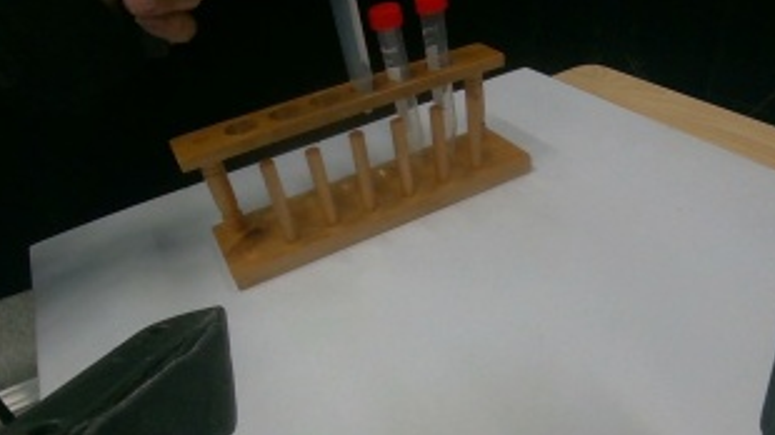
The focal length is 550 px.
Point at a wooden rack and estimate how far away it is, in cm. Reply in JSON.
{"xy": [276, 238], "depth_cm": 37.8}
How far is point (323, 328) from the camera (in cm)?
32.8
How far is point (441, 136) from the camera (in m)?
0.384
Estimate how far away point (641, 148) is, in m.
0.443
